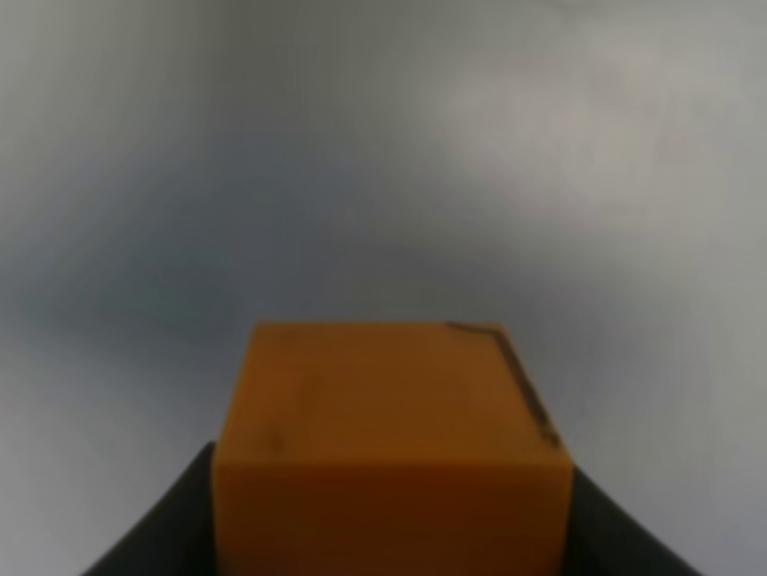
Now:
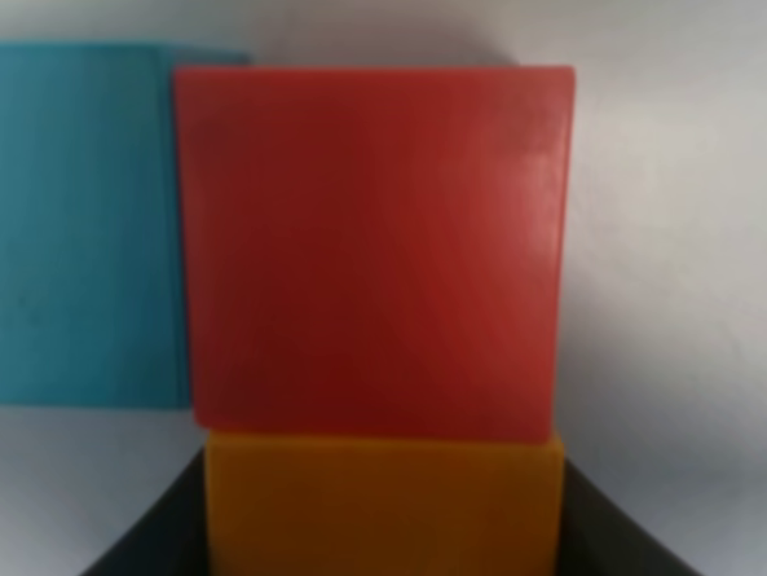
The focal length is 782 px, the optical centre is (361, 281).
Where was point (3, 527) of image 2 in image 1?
out of view
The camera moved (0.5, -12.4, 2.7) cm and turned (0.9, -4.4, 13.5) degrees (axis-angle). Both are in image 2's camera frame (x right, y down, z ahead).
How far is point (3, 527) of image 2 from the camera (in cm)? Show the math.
Match in image 1: out of view, so can't triangulate
Depth by eye ≈ 14.3 cm
